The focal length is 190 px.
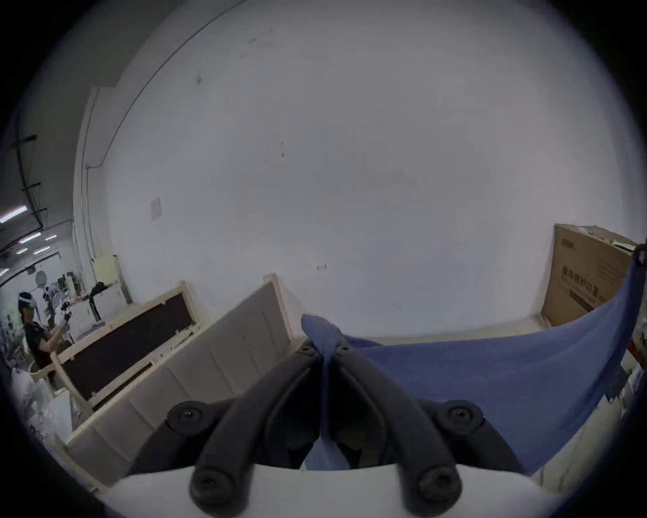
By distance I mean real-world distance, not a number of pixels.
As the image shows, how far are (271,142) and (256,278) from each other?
2.326ft

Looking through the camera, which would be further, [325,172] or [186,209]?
[186,209]

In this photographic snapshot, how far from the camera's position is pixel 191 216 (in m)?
1.056

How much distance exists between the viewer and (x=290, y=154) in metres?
0.773

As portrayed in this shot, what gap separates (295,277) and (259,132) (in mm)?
751

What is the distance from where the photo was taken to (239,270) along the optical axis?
3.426ft

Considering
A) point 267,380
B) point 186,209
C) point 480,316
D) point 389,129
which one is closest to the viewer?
point 267,380

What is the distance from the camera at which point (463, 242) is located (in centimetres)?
66.9

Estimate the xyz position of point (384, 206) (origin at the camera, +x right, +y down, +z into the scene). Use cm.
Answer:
(24.5, -21.6, 73.2)

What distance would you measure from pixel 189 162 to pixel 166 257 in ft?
2.789

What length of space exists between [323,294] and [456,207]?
72.0cm

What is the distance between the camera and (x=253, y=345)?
713mm

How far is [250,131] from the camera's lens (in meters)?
0.787

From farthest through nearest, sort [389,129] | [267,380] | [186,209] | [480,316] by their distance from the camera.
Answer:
1. [186,209]
2. [480,316]
3. [389,129]
4. [267,380]

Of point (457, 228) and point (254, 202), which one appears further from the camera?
point (254, 202)

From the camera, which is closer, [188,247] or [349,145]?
[349,145]

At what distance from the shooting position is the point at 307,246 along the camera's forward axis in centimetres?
88.0

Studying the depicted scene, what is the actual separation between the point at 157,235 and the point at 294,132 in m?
1.479

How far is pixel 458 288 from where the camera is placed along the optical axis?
72.2 cm

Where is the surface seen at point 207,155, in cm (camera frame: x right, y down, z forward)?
(-69.6, -62.3, 89.9)

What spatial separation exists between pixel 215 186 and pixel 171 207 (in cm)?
55.0

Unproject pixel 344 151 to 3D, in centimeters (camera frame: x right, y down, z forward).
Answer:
(8.7, -44.5, 70.9)

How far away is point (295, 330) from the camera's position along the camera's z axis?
1.048m
